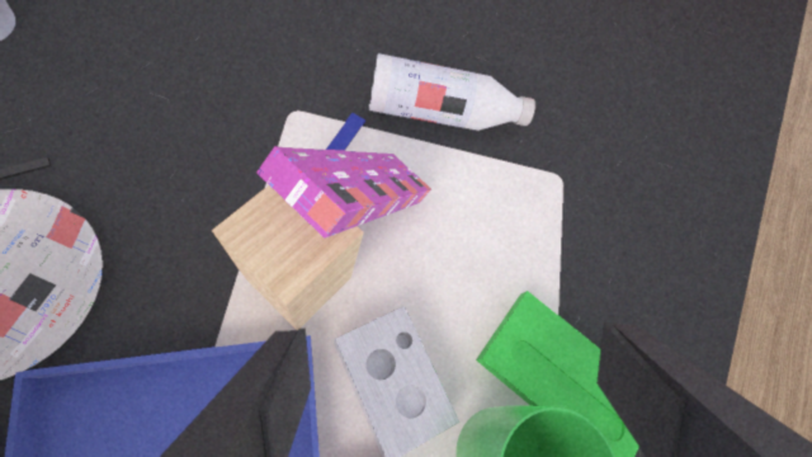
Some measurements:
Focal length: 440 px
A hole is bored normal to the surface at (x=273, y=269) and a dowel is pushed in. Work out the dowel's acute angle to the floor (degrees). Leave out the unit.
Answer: 90
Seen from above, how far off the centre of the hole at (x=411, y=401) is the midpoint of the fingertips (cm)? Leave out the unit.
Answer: 4.6
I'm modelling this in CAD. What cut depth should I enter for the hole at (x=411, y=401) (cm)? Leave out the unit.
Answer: 0.8
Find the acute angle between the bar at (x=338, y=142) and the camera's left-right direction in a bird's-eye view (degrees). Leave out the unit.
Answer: 62
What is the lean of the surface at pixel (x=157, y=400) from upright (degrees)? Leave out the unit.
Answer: 90
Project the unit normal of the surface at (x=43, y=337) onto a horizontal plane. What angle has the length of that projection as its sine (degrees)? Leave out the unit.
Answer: 23
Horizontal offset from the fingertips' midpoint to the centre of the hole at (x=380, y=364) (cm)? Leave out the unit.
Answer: 2.1
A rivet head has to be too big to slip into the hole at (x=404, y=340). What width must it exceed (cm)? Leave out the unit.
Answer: 1.4
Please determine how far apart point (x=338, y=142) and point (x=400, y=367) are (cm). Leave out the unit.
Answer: 24.0
